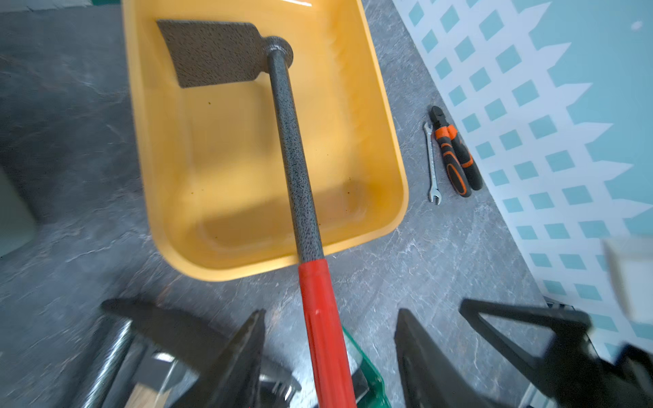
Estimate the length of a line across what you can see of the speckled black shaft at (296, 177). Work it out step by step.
Actual size ≈ 21.9 cm
Edge pixels: (272, 49), (312, 260)
Apparent size = √((312 − 272)² + (260 − 49)²) = 215 px
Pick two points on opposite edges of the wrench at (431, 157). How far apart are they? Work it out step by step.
Actual size ≈ 14.0 cm
Edge pixels: (429, 121), (435, 203)
Apparent size = √((435 − 429)² + (203 − 121)²) = 82 px
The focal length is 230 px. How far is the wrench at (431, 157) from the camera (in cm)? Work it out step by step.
Distance = focal length × actual size / apparent size = 230 × 14.0 / 82 = 39.3 cm
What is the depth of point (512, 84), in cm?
39.4
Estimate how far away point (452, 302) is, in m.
0.352
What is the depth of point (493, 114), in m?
0.436
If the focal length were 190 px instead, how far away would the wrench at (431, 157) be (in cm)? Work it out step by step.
Distance = focal length × actual size / apparent size = 190 × 14.0 / 82 = 32.4 cm
